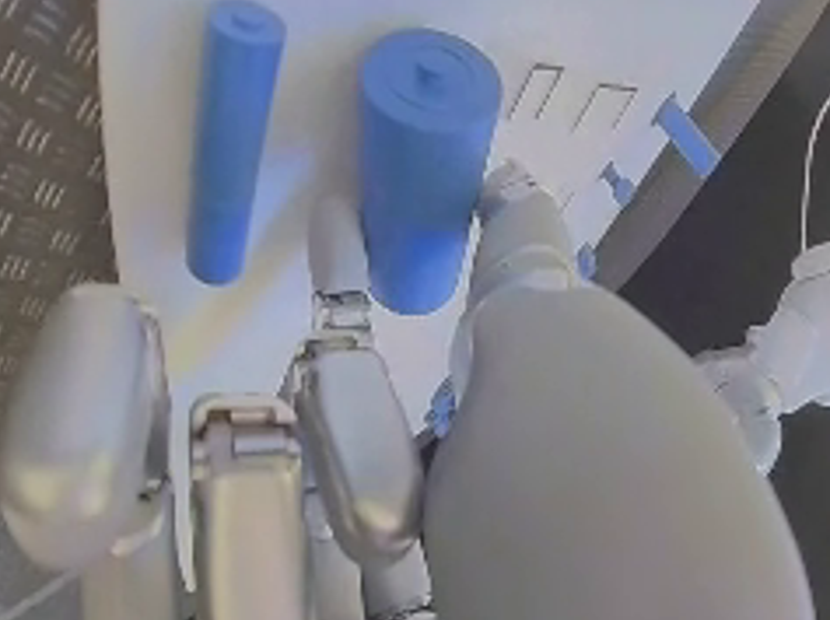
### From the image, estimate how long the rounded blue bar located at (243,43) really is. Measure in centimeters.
5.0 cm

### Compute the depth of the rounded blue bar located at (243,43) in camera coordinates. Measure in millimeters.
68 mm

